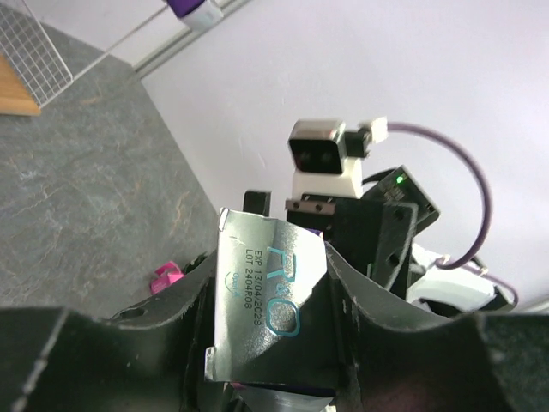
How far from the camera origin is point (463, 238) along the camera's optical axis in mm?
827

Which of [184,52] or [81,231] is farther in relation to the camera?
[184,52]

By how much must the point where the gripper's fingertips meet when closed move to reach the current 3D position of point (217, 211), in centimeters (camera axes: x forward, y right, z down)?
(74.0, -16.2, -0.7)

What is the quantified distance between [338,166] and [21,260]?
0.334m

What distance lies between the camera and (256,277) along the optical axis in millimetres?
98

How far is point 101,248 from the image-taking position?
451mm

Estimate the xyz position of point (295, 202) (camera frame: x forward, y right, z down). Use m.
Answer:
(0.287, 0.014, -0.004)

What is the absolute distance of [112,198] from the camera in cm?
52.4

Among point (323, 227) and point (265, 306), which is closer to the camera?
point (265, 306)

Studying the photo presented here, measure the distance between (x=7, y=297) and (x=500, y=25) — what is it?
3.274ft

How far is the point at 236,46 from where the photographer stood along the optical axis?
846 millimetres

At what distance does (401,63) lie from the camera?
79.1cm

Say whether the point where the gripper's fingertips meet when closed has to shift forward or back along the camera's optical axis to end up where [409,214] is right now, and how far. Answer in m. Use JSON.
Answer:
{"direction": "forward", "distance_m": 0.089}

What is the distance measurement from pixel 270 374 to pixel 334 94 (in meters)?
0.820

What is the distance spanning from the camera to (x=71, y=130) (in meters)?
0.516

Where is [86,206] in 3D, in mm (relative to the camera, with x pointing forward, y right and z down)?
(464, -268, -1)

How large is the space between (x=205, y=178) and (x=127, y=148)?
0.276 meters

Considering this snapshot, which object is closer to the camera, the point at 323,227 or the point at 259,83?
the point at 323,227

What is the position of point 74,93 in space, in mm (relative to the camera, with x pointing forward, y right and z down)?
(570, -352, -194)

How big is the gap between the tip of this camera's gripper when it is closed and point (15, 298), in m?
0.313

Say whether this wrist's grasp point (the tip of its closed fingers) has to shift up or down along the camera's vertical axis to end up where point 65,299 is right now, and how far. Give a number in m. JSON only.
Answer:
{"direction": "down", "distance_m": 0.083}

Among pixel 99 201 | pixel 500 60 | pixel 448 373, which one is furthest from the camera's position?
pixel 500 60

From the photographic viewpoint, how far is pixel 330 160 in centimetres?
27.0

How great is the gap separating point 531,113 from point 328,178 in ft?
2.426

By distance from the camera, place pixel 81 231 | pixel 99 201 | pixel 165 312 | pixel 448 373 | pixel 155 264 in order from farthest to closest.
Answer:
pixel 155 264
pixel 99 201
pixel 81 231
pixel 165 312
pixel 448 373

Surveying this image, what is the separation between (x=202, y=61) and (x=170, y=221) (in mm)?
458

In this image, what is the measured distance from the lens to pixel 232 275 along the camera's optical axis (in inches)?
3.66
